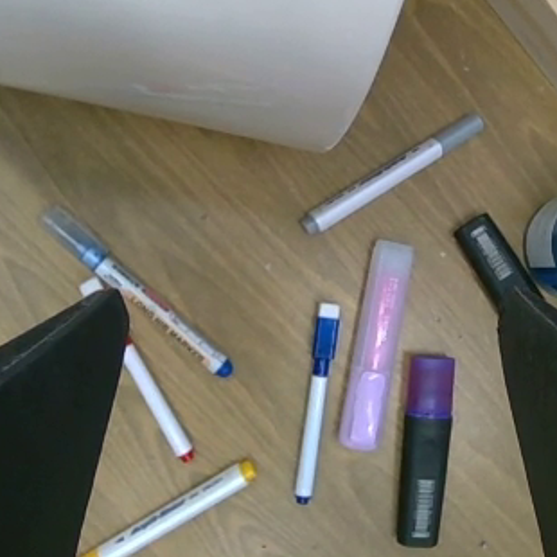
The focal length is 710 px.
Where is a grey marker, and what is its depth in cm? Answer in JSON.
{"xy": [394, 171], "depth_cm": 40.8}
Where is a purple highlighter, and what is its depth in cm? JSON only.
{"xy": [423, 453], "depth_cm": 39.4}
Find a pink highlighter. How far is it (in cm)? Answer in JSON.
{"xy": [372, 367], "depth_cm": 39.3}
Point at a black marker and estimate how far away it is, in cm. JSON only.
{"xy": [482, 245], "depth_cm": 41.0}
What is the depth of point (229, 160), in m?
0.41
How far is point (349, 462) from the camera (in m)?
0.40
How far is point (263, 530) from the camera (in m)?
0.39
